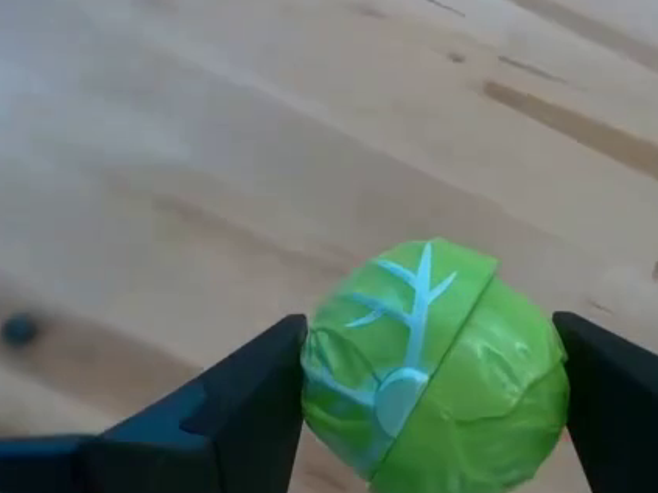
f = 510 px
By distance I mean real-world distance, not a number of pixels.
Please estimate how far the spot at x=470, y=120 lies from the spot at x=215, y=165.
12.6 centimeters

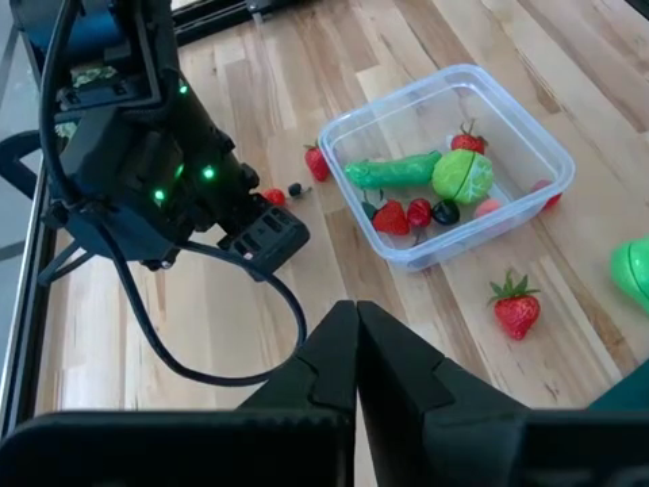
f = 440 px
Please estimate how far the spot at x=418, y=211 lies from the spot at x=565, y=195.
13.3 centimeters

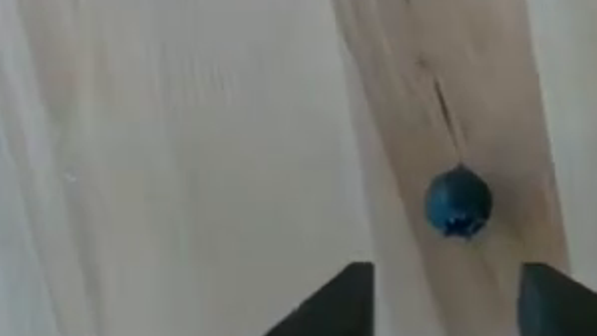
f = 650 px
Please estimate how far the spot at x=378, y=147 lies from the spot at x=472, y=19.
3.7 centimeters

